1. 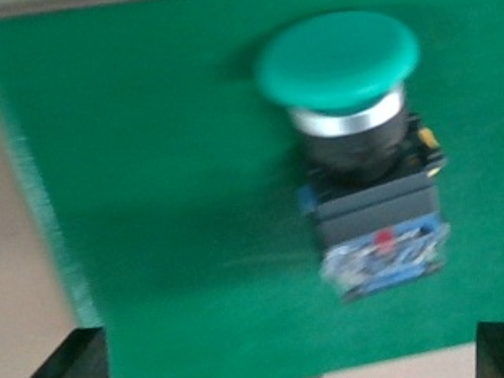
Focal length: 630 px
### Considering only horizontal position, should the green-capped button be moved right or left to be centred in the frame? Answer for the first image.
Left.

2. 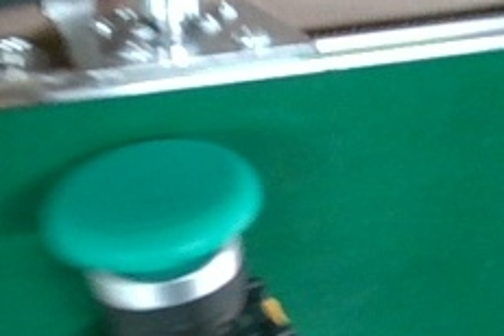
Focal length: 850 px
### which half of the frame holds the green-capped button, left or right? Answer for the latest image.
Left.

